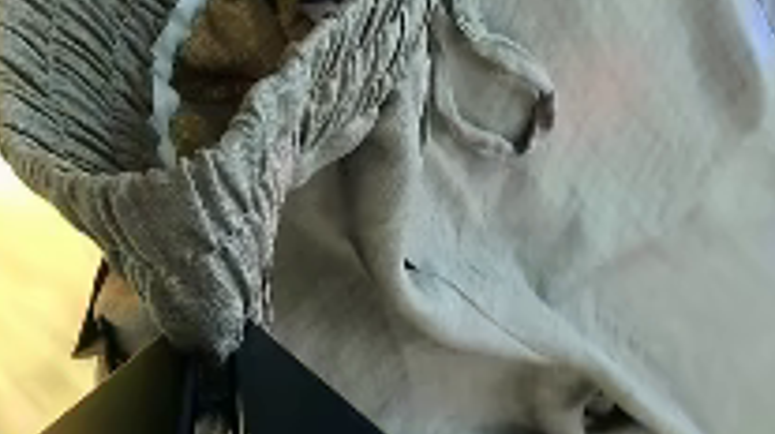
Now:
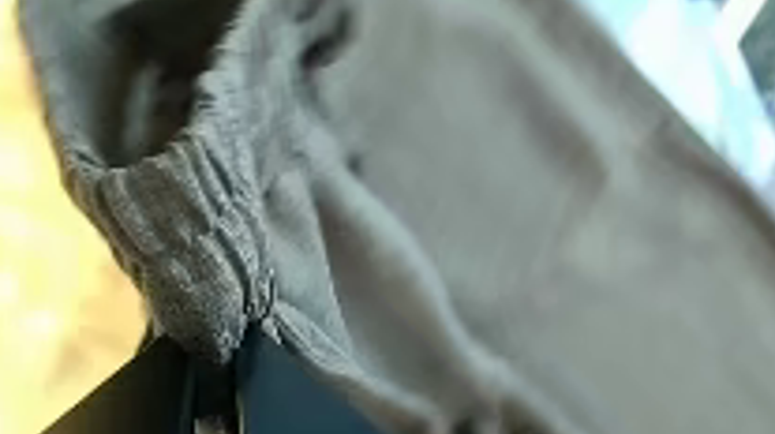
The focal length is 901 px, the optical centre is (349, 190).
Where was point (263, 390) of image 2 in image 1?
on the gripper
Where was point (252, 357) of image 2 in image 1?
on the gripper
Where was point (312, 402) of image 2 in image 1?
on the gripper
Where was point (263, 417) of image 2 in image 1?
on the gripper
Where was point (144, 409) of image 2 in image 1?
on the gripper
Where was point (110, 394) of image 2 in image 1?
on the gripper
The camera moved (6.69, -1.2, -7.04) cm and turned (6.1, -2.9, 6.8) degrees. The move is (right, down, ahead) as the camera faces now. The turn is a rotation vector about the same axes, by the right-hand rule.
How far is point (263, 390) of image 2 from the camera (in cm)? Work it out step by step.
Match in image 1: it moves with the camera, so can't triangulate
Estimated depth ≈ 12.6 cm
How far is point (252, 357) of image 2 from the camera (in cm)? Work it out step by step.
Match in image 1: it moves with the camera, so can't triangulate
Estimated depth ≈ 13.8 cm
